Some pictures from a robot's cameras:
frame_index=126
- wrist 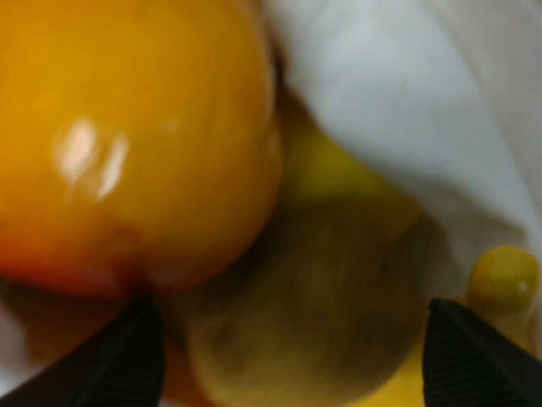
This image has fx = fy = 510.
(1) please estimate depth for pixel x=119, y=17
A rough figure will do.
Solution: ~0.09m
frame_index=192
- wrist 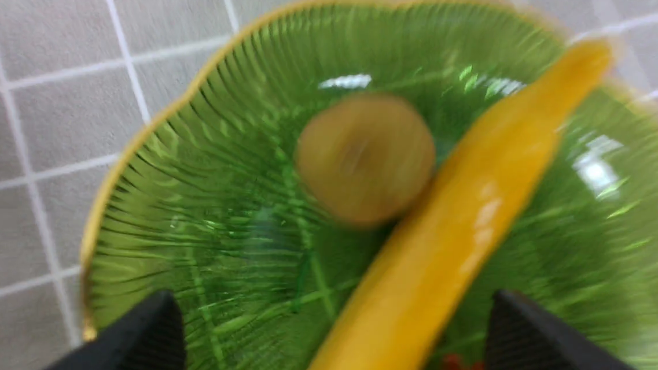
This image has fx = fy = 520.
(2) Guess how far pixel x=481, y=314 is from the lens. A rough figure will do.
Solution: ~0.25m
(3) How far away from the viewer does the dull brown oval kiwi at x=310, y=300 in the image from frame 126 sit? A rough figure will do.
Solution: ~0.12m
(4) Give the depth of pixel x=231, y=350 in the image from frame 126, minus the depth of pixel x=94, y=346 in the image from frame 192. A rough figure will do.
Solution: 0.03m
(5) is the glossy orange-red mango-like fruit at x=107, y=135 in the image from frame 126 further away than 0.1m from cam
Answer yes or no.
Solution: no
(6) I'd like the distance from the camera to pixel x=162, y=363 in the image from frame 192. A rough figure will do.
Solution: ~0.10m
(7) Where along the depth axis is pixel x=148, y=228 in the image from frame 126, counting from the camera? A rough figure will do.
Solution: ~0.09m
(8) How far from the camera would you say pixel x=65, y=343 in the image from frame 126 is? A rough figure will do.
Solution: ~0.11m
